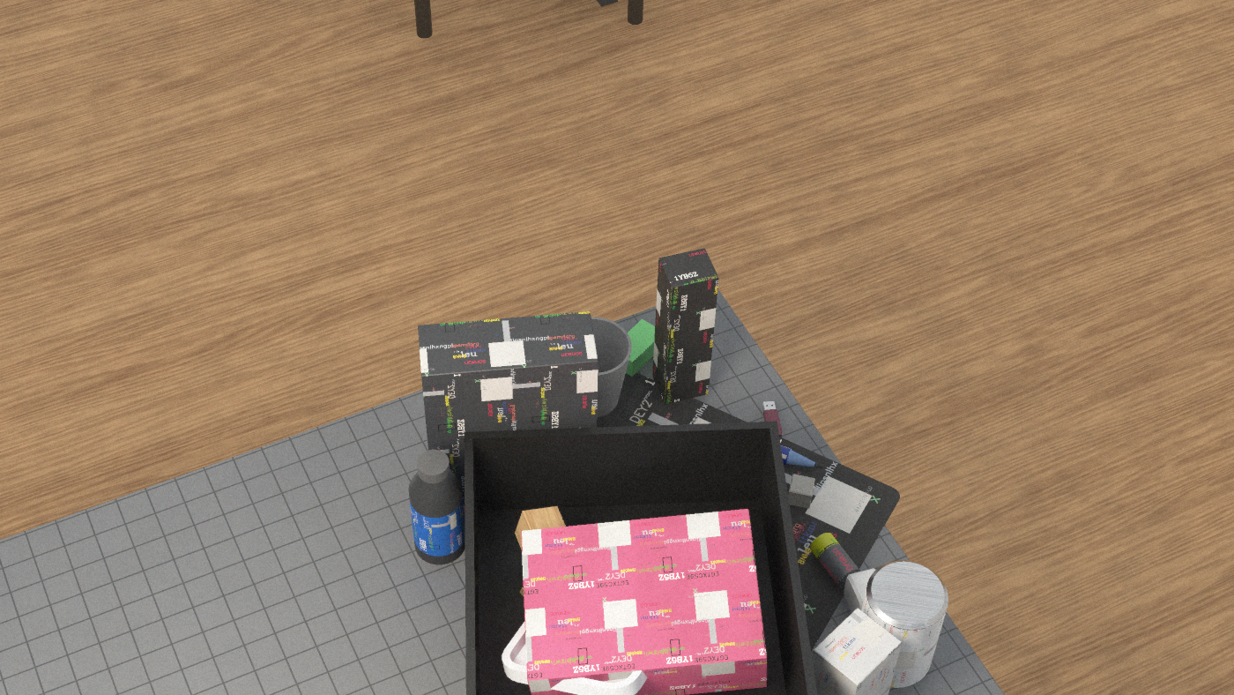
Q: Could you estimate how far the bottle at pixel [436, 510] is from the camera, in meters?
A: around 1.73 m
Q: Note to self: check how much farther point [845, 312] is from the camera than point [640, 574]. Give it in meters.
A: around 1.23 m
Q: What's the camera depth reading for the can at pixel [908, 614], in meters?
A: around 1.65 m
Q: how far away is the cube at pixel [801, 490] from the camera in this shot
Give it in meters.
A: around 1.84 m
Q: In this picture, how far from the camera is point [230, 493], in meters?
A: around 1.85 m
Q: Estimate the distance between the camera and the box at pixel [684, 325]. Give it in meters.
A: around 1.85 m
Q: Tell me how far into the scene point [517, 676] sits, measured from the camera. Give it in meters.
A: around 1.63 m
